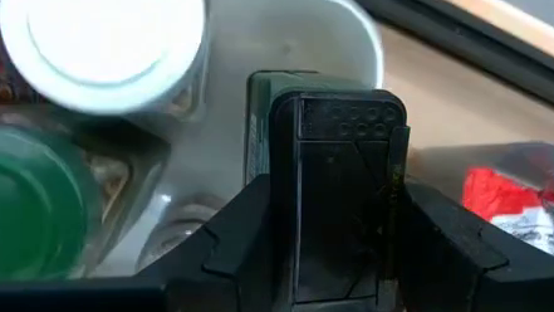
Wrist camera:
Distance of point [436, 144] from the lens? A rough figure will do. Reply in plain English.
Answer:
Along the camera's viewing axis, point [436, 144] is 22 centimetres out.
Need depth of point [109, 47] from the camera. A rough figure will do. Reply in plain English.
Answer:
Point [109, 47] appears at a camera distance of 9 centimetres.
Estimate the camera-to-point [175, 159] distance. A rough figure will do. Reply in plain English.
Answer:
Along the camera's viewing axis, point [175, 159] is 20 centimetres out.
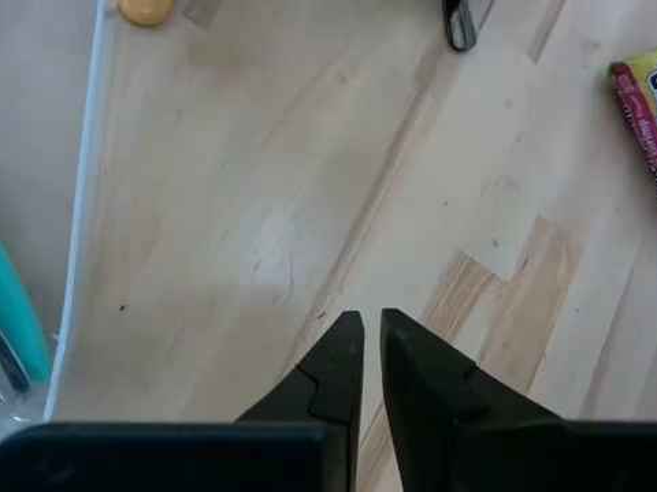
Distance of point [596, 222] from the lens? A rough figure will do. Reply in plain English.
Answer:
Along the camera's viewing axis, point [596, 222] is 28 centimetres out.
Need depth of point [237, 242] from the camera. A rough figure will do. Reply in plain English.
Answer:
Point [237, 242] appears at a camera distance of 20 centimetres.
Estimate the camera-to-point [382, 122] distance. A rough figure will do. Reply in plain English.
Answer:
Along the camera's viewing axis, point [382, 122] is 23 centimetres out.
